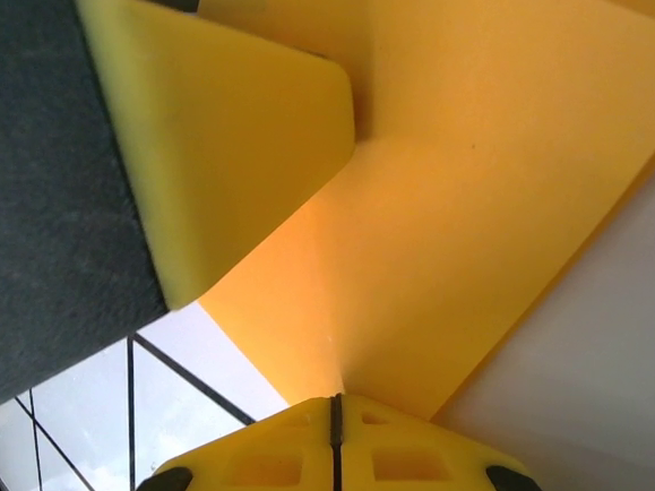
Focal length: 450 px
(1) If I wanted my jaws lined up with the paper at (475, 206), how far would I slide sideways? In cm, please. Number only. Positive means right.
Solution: 2.1
